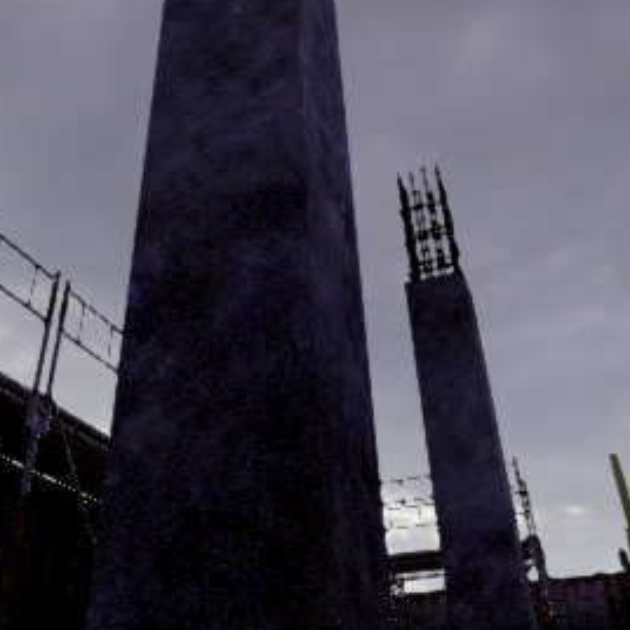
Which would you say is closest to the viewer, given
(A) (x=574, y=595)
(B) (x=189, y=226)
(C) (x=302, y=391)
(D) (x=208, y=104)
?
(C) (x=302, y=391)

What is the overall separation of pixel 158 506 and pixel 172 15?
6.42 ft

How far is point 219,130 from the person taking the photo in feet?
8.39

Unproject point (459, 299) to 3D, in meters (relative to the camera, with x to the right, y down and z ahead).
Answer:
(1.42, -0.21, 7.56)

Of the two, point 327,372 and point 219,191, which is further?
point 219,191

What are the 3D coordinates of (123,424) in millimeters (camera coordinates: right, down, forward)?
(-534, 281, 2170)

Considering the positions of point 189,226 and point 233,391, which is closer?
point 233,391

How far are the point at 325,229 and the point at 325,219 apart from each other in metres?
0.04

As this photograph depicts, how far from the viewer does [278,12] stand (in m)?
2.74

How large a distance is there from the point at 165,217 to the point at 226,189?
0.23 metres

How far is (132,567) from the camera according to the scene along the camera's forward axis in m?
1.98

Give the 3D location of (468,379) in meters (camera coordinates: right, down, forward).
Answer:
(1.41, 0.53, 7.20)

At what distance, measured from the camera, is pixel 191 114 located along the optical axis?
104 inches

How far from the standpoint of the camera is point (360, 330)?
265cm

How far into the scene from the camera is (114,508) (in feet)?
6.79

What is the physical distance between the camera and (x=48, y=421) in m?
7.82

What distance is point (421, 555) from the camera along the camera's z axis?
596 inches

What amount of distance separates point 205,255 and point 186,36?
3.52 ft

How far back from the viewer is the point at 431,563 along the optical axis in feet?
51.9

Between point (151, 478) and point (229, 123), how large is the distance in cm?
119

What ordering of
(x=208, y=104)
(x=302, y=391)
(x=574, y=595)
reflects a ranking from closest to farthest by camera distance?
1. (x=302, y=391)
2. (x=208, y=104)
3. (x=574, y=595)

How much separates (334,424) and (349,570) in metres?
0.35

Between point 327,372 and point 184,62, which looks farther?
point 184,62
